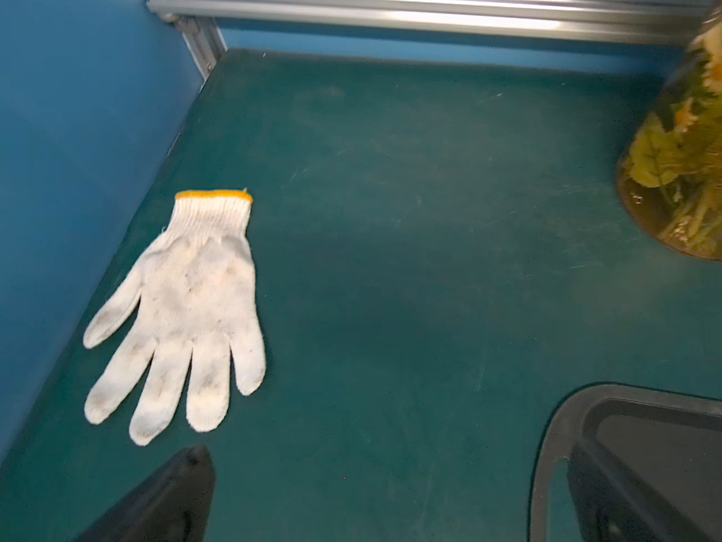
(1) teleop check: sideways distance from claw to the white work glove at pixel <191, 277>?
Solution: 17.3 cm to the left.
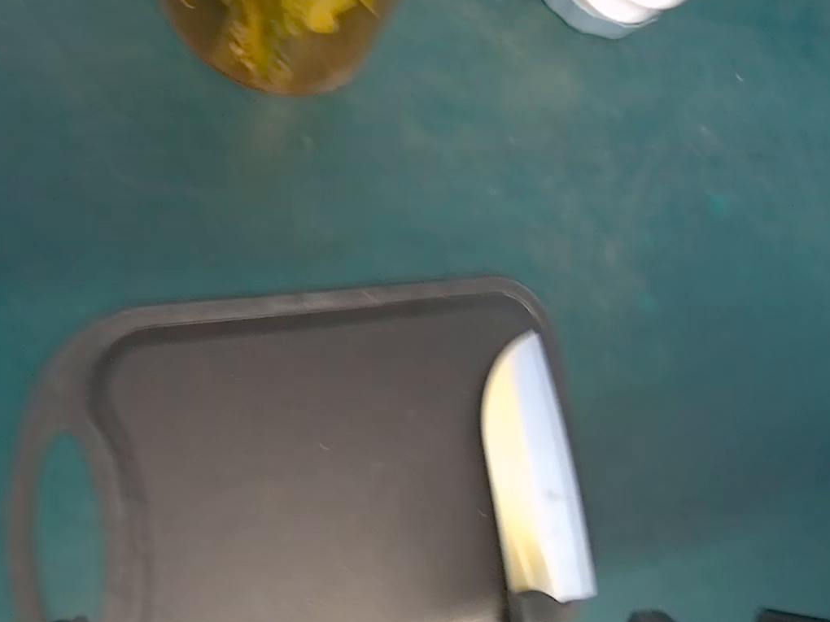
(2) teleop check: sideways distance from claw to the black rectangular cutting board at pixel <271, 424>?
Solution: 4.9 cm to the left.
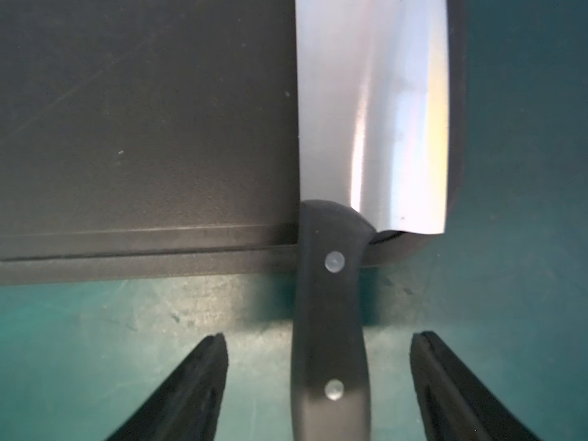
(3) teleop check: sideways distance from claw to the broad silver-grey cleaver knife at pixel <373, 61>?
Solution: 2.0 cm to the right.
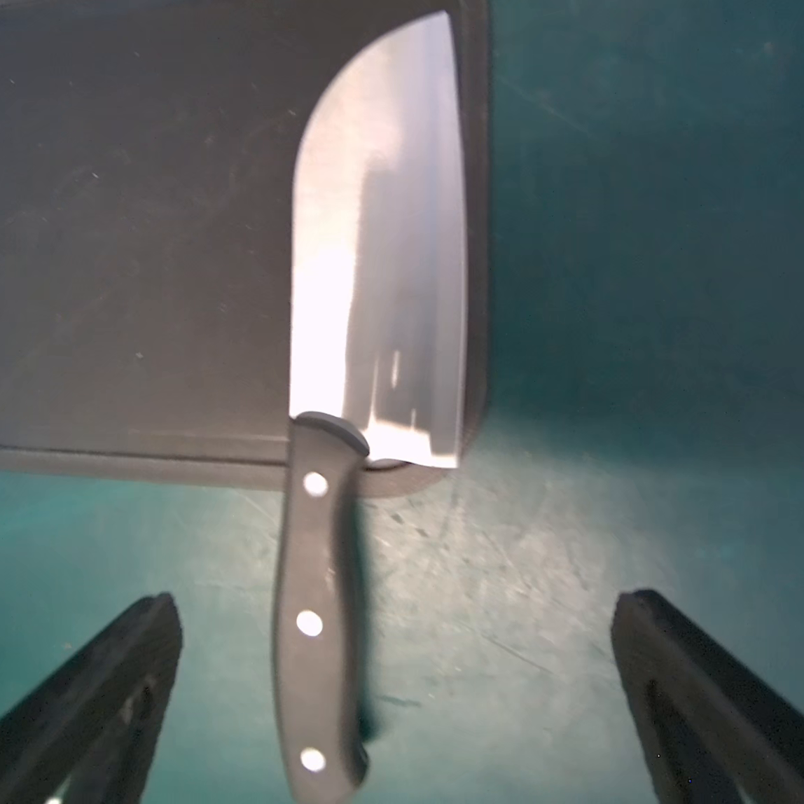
(4) teleop check: sideways distance from claw to the black rectangular cutting board at pixel <89, 111>?
Solution: 13.9 cm to the left.
